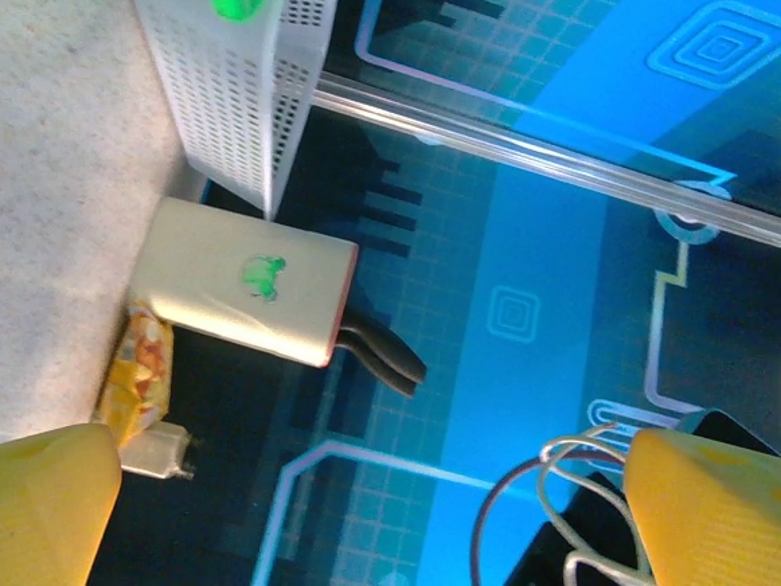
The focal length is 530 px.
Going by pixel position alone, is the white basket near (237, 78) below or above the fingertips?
Above
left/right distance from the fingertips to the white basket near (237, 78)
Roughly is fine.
Left by 9 cm
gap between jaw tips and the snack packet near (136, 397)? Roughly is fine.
44 cm
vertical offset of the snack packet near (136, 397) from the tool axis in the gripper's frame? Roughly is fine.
Down by 25 cm
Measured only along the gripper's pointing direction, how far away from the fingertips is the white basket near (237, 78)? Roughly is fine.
29 cm
